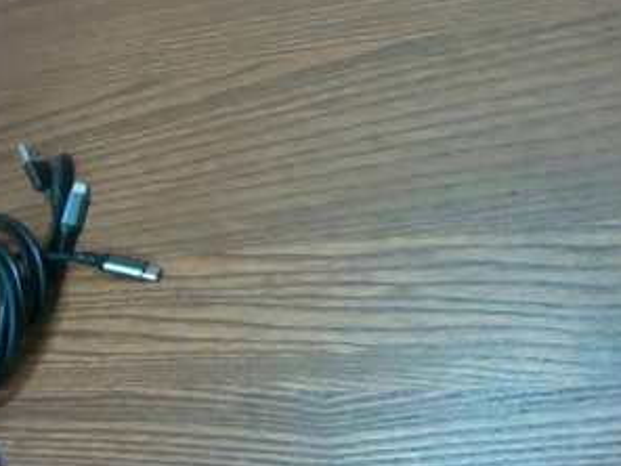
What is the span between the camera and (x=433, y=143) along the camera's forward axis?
0.342m

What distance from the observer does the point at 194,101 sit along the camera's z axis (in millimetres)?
403

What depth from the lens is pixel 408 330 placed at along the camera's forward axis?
305 millimetres

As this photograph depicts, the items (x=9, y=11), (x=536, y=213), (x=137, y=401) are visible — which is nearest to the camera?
(x=536, y=213)

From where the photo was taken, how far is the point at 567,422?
26.9 centimetres

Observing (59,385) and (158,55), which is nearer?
(59,385)

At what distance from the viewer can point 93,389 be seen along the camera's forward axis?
34.2cm

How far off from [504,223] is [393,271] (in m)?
0.056

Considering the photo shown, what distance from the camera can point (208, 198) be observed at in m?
0.369

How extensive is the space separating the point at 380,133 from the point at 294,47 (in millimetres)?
84

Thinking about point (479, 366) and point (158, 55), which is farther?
point (158, 55)

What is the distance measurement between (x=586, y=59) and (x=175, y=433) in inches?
10.63

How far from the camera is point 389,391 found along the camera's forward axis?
29.6 cm

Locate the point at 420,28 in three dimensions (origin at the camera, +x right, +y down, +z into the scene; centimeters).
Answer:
(6.1, -11.4, 37.5)

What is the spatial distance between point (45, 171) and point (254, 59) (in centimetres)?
13.8

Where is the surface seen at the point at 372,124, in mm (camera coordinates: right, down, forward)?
(33, -57, 357)

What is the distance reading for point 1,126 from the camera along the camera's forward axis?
444mm

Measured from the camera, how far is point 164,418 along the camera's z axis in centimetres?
32.4

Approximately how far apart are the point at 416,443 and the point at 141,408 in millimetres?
133

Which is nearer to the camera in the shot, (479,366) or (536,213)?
(479,366)

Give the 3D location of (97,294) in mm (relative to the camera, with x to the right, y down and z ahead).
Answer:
(-112, 33, 366)

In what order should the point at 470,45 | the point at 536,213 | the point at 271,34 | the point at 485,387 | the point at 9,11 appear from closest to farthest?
the point at 485,387
the point at 536,213
the point at 470,45
the point at 271,34
the point at 9,11

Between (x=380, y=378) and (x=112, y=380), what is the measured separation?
0.135m
